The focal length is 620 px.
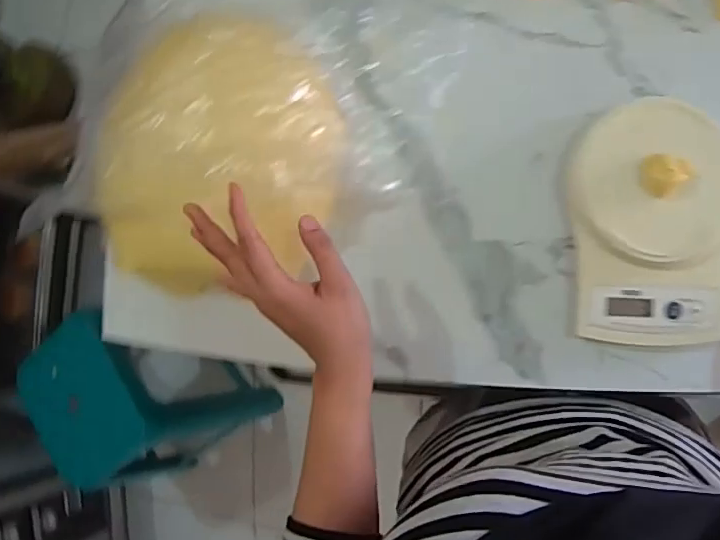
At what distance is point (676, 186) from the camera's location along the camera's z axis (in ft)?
1.296

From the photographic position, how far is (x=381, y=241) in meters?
0.510

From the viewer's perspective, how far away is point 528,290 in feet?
1.559

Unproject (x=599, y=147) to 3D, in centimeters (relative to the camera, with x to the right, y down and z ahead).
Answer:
(17.6, -9.0, 42.5)

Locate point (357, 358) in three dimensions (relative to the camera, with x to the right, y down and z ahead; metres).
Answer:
(-0.002, 0.059, 0.410)

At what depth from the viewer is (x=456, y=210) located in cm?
49.1

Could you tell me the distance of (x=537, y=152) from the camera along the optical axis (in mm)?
476

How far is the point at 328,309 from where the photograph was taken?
400mm

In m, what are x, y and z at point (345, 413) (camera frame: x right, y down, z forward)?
(-0.012, 0.098, 0.413)

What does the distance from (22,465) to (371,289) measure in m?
0.944

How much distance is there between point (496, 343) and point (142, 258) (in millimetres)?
307

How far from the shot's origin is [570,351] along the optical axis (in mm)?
464

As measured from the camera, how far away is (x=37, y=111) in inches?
56.15

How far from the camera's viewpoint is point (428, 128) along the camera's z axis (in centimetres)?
50.0
